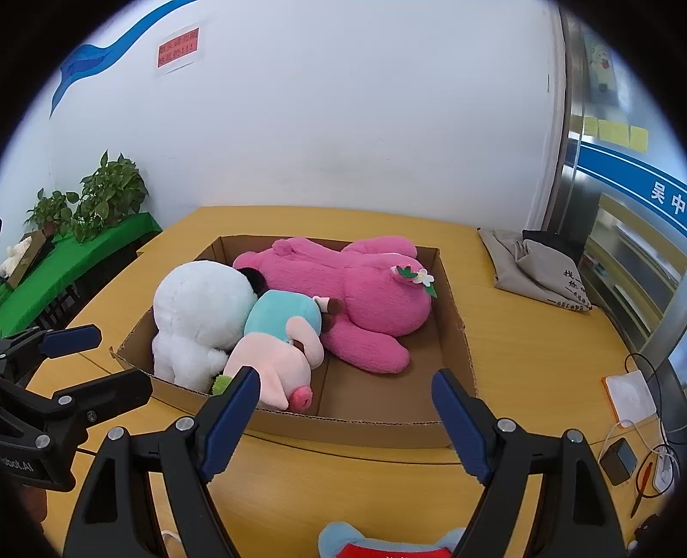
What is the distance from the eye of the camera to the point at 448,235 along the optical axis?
0.772 metres

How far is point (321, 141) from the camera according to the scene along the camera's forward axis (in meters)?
0.800

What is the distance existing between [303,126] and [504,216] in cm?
76.9

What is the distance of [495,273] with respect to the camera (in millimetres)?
593

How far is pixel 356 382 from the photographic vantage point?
1.085ft

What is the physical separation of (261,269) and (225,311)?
0.317ft

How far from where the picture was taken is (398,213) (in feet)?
2.942

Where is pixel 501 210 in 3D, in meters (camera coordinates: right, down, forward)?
(0.564, -0.258, 0.812)

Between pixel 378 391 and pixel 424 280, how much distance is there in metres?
0.155

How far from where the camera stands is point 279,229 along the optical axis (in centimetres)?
75.5

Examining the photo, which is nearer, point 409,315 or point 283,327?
point 283,327

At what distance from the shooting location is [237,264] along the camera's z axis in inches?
18.25

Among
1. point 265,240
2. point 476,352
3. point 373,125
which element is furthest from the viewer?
point 373,125

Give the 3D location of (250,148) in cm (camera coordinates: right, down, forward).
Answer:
(-33.4, -47.7, 83.7)

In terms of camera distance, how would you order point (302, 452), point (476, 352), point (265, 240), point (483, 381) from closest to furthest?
point (302, 452) → point (483, 381) → point (476, 352) → point (265, 240)

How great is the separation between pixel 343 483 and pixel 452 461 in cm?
13.0

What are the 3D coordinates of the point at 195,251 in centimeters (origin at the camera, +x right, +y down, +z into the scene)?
(-40.5, -8.2, 64.6)

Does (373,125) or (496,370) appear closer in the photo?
(496,370)

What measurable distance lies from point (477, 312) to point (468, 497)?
34.8 centimetres

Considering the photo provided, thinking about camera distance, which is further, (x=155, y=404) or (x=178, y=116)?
(x=178, y=116)

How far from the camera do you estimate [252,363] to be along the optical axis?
25.0 cm

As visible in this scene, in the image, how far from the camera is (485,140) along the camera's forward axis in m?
0.697

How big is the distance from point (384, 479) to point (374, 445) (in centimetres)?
4.4
